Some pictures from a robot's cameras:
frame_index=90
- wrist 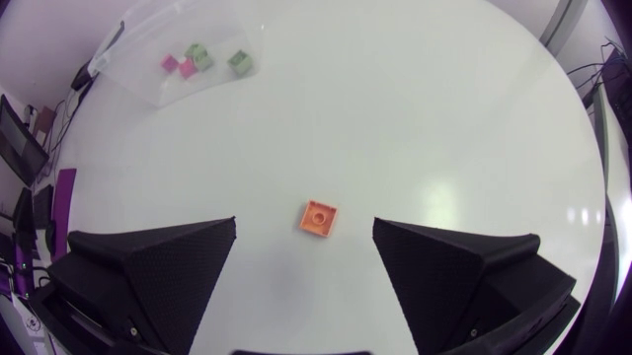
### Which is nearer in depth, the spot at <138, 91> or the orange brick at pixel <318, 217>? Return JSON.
{"result": "orange brick at pixel <318, 217>"}

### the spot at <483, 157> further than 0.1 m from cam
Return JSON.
{"result": true}

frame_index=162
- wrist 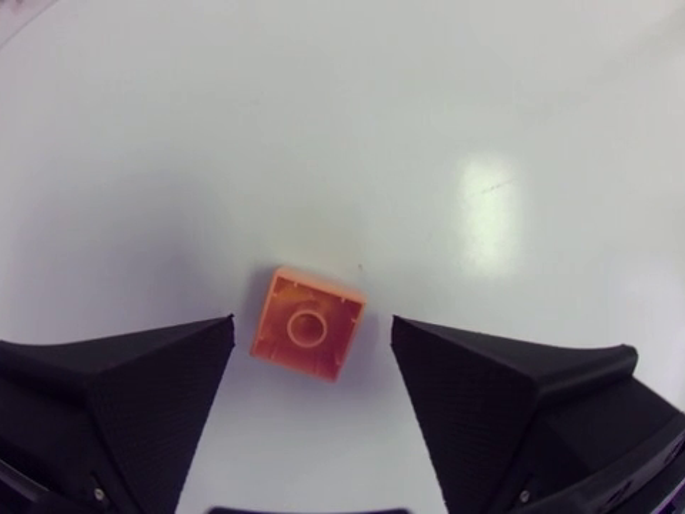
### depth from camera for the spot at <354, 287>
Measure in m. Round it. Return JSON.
{"result_m": 0.13}

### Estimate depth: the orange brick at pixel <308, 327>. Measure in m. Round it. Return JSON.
{"result_m": 0.11}

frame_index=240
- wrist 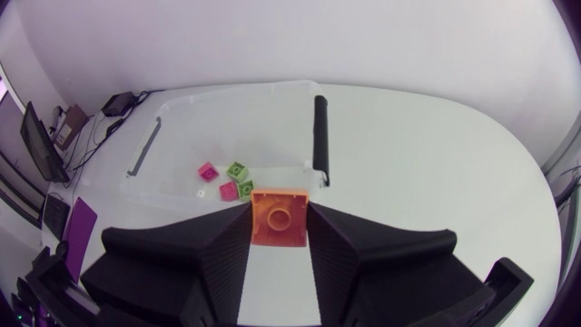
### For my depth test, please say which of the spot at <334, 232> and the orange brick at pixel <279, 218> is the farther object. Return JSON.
{"result": "orange brick at pixel <279, 218>"}

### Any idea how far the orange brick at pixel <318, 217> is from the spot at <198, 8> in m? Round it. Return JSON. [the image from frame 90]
{"result_m": 0.28}

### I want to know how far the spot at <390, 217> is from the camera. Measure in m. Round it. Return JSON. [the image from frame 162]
{"result_m": 0.12}

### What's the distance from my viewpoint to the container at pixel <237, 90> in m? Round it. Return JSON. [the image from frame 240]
{"result_m": 0.30}

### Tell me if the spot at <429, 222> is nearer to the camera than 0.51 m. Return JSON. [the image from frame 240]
{"result": true}

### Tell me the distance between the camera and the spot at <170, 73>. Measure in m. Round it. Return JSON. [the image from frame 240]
{"result_m": 0.65}

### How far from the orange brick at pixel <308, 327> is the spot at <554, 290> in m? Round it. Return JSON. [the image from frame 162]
{"result_m": 0.11}

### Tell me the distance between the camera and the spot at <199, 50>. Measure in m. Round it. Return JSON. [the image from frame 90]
{"result_m": 0.26}

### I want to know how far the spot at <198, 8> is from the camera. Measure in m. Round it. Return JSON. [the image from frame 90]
{"result_m": 0.19}

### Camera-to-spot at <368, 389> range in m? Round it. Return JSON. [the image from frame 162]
{"result_m": 0.13}

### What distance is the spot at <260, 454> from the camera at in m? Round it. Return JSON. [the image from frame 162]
{"result_m": 0.13}

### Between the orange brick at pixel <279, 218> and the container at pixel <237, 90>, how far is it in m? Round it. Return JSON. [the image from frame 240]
{"result_m": 0.24}

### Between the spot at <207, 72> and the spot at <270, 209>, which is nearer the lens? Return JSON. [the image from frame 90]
{"result": "spot at <270, 209>"}

